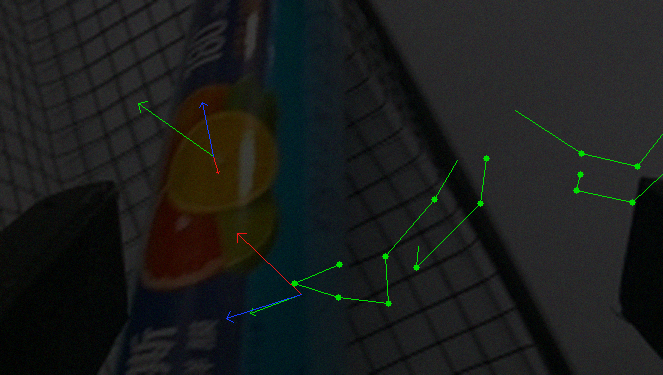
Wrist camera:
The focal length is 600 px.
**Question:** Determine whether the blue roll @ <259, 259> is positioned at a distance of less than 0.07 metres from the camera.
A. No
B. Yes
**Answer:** A.

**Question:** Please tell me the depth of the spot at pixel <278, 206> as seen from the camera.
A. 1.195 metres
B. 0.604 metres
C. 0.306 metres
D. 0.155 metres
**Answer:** D.

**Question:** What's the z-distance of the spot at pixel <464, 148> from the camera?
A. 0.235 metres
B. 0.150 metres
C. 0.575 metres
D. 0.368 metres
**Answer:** A.

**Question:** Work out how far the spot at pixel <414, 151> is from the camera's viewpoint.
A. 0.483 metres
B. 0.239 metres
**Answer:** B.

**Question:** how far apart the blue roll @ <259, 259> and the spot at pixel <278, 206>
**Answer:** 0.016 metres

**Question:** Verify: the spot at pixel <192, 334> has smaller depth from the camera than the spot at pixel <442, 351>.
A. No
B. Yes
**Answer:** B.

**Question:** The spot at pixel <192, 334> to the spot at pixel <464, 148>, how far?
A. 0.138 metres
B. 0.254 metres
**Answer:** A.

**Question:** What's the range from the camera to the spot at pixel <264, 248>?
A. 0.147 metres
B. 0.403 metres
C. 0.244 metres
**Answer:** A.

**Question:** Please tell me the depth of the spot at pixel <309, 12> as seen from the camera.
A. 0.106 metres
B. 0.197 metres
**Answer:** B.

